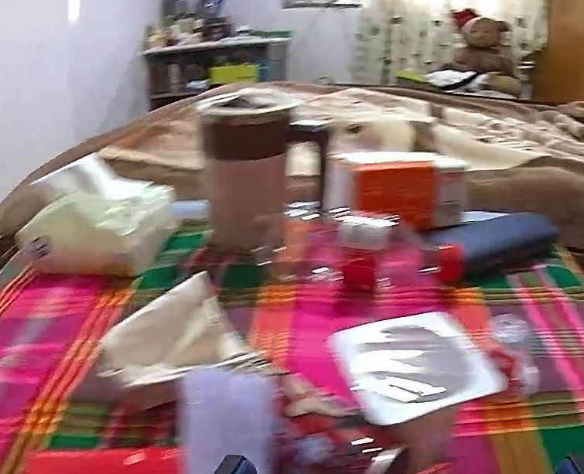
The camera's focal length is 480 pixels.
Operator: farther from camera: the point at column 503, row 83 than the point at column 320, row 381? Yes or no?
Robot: Yes.
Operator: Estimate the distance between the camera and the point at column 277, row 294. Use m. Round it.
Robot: 0.4
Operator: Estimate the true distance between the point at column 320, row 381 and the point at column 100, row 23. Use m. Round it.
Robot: 2.2
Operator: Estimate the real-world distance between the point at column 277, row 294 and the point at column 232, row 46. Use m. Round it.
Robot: 2.4
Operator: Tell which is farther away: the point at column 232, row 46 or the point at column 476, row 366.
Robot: point at column 232, row 46
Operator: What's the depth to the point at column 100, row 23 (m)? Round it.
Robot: 1.9
